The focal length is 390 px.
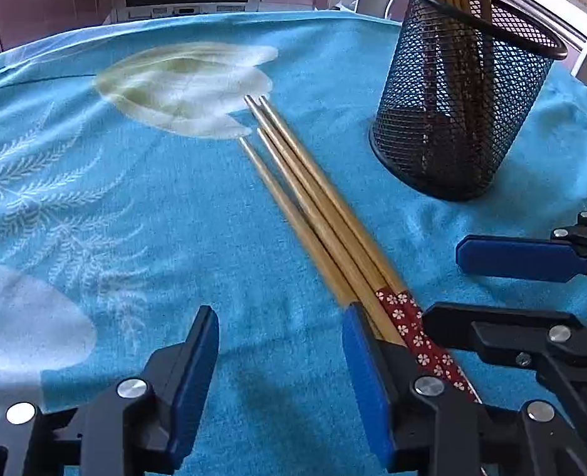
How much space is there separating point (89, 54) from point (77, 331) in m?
0.20

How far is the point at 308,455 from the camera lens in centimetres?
10.5

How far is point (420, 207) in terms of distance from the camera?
0.584 feet

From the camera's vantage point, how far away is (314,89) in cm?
23.2

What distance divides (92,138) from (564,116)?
0.37 meters

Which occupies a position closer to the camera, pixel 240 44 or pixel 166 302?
pixel 166 302

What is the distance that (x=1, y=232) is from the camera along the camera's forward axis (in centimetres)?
13.3

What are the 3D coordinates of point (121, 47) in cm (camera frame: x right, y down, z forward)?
(-12.2, -13.5, 23.2)

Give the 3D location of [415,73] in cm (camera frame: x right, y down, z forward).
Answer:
(5.5, -7.3, 15.6)

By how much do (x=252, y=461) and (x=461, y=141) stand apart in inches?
6.08

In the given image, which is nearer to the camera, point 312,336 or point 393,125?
point 312,336

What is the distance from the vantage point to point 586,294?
157 millimetres

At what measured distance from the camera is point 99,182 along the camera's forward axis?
160 mm

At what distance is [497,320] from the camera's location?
10.5 cm

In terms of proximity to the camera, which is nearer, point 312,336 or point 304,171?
point 312,336

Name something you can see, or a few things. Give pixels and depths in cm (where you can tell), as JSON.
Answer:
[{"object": "blue flowered tablecloth", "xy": [37, 189], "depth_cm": 15.2}, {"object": "black mesh holder", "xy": [463, 107]}, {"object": "loose chopsticks", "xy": [313, 214], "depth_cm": 16.6}]

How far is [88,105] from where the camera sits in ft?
0.63

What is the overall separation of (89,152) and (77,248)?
60 mm
